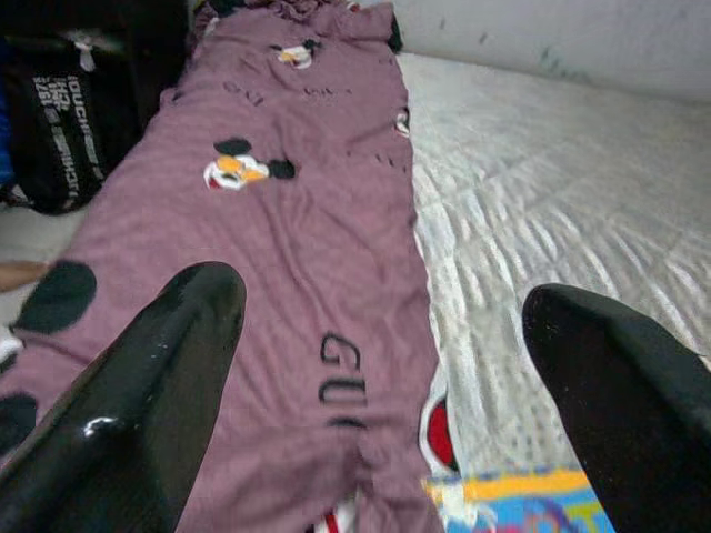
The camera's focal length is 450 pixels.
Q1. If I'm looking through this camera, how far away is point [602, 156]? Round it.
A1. roughly 37 inches

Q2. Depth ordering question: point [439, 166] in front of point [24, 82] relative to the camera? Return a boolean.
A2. true

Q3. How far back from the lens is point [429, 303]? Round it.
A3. roughly 20 inches

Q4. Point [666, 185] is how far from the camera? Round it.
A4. roughly 34 inches

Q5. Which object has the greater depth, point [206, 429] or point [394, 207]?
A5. point [394, 207]

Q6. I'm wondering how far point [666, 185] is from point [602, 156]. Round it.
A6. roughly 5 inches

